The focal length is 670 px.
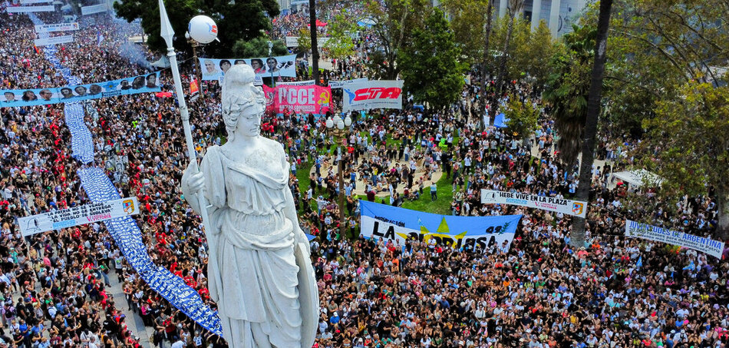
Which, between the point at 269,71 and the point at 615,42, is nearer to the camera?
the point at 615,42

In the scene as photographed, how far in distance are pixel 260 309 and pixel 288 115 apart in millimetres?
28435

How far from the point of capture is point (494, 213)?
2336 cm

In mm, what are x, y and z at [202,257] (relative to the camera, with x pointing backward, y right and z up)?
(-19797, -4784, -2477)

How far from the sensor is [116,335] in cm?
1675

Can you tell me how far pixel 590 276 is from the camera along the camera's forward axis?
61.7 ft

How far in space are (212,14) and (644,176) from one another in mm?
34433

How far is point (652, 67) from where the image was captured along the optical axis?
75.4 ft

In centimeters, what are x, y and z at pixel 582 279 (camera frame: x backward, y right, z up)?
(-1873, 612, -295)

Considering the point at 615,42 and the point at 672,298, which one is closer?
the point at 672,298

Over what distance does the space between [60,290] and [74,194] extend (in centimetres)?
737

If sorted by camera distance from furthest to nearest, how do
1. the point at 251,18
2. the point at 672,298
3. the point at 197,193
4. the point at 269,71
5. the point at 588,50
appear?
the point at 251,18
the point at 269,71
the point at 588,50
the point at 672,298
the point at 197,193

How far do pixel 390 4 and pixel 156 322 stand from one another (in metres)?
27.8

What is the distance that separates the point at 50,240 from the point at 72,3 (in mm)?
57373

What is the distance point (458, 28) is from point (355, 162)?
15.0m

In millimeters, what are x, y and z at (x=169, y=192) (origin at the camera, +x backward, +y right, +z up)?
(-25344, -7405, -698)

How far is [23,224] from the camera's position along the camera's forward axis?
18.8 meters

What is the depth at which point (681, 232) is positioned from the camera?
19.3 meters

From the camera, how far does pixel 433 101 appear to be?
36656mm

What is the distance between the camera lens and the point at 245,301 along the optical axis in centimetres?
716

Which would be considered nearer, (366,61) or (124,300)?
(124,300)

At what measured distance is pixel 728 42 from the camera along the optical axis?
21.8 metres

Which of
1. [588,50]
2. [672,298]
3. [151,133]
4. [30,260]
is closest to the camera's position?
[672,298]
